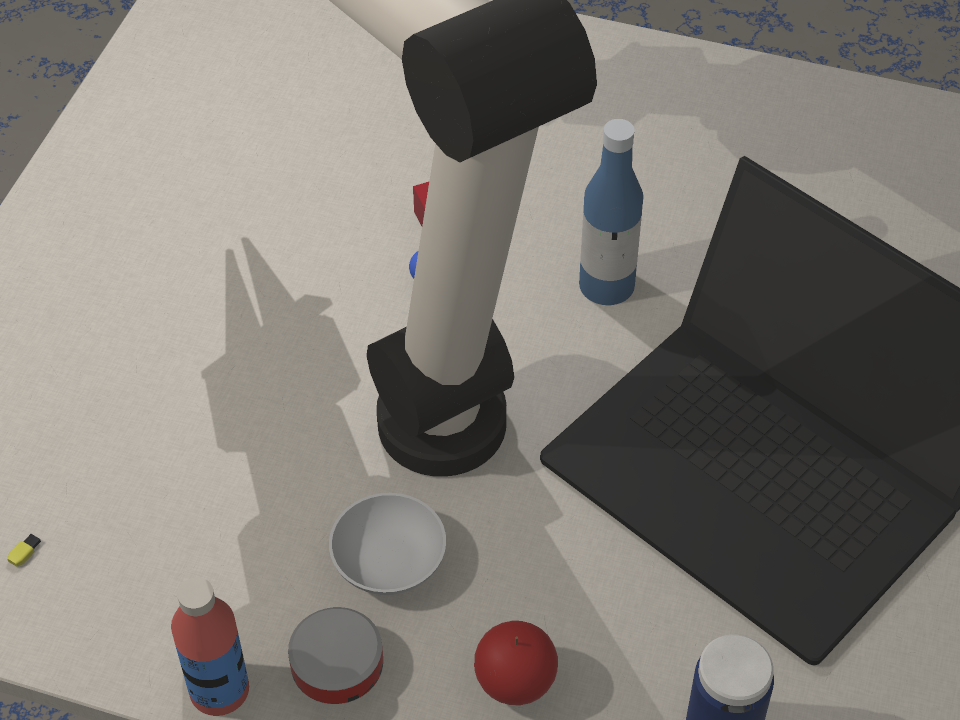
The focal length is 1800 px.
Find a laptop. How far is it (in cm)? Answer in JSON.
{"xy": [787, 419], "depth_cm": 180.6}
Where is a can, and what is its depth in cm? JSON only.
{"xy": [335, 655], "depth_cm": 161.8}
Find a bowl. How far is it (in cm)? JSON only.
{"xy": [387, 543], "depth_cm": 172.8}
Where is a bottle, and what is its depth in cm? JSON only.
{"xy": [611, 221], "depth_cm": 181.4}
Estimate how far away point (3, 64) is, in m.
3.043
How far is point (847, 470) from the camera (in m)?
1.768
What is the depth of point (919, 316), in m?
1.686
